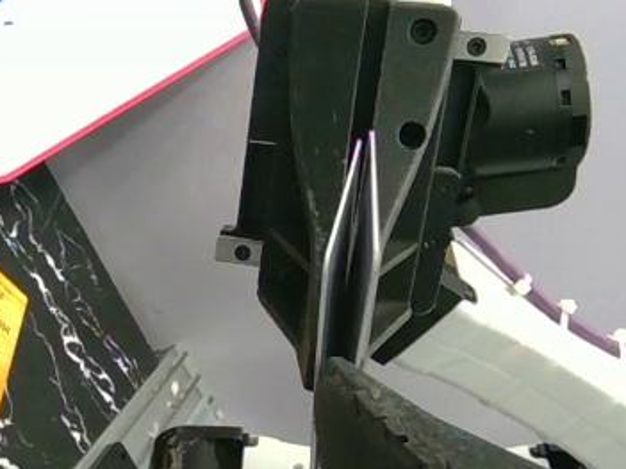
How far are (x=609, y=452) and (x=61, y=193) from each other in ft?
1.716

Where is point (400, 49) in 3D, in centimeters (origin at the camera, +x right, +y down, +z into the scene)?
(2.5, -5.6, 24.8)

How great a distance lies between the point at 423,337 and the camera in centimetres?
40.2

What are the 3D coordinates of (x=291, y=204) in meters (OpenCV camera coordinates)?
(-0.008, -0.010, 0.259)

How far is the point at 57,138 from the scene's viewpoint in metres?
0.603

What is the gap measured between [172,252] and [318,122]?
0.560m

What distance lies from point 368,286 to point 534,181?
17.3 centimetres

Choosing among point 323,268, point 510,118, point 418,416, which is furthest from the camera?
point 510,118

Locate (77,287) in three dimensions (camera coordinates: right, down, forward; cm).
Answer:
(-21.8, 4.9, 69.2)

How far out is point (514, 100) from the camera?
0.335 metres

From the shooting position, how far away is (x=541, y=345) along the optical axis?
1.384ft

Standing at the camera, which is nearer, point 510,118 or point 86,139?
point 510,118

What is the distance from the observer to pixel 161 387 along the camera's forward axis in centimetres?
74.7

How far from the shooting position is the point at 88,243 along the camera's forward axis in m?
0.743

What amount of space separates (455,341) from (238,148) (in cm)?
38.4

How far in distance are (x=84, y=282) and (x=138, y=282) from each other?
82 mm

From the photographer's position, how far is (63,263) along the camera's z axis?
2.258 feet

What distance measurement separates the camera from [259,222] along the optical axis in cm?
27.5

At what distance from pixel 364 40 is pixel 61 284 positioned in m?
0.496

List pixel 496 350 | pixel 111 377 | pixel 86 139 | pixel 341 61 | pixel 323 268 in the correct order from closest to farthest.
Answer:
pixel 323 268 < pixel 341 61 < pixel 496 350 < pixel 111 377 < pixel 86 139

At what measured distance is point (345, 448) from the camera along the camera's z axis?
0.416ft

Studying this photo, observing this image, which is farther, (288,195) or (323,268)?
(288,195)

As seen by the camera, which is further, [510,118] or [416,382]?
[416,382]
